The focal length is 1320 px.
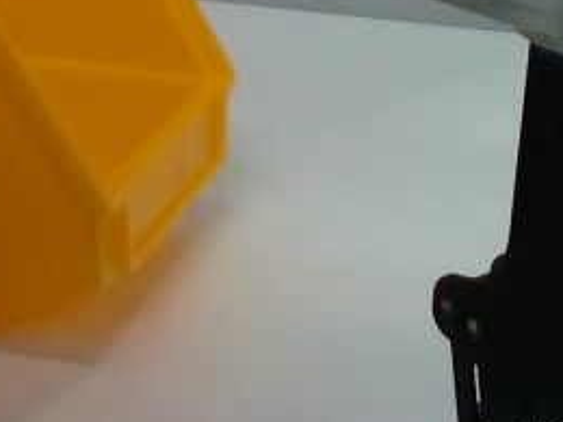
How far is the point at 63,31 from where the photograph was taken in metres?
0.547

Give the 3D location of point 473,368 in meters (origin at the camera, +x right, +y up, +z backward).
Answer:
(0.049, -0.041, -0.334)

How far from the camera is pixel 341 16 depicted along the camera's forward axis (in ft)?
2.909

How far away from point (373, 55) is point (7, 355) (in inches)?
15.10

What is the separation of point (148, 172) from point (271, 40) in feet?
1.170

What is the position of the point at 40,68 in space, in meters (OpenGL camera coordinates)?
(-0.098, 0.058, -0.553)

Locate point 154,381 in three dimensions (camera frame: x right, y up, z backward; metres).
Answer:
(-0.042, -0.057, -0.446)

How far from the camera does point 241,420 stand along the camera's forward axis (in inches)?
16.73

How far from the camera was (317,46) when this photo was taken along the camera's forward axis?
79.5 centimetres

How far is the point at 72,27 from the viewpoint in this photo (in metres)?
0.545

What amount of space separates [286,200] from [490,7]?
36.3 cm

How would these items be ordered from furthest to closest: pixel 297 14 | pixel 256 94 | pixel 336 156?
pixel 297 14
pixel 256 94
pixel 336 156

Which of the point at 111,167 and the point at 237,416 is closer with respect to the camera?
the point at 237,416

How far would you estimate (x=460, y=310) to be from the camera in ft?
1.058

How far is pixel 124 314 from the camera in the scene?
48.8cm

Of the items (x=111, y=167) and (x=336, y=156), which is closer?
(x=111, y=167)

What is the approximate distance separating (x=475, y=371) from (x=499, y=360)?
0.024m

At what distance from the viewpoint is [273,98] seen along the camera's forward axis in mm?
710

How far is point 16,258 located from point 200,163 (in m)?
0.102

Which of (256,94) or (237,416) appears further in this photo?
(256,94)

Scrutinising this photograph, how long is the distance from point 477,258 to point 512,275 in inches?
9.29

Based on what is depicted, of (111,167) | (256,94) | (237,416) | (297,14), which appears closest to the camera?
(237,416)

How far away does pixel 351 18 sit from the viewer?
33.62 inches
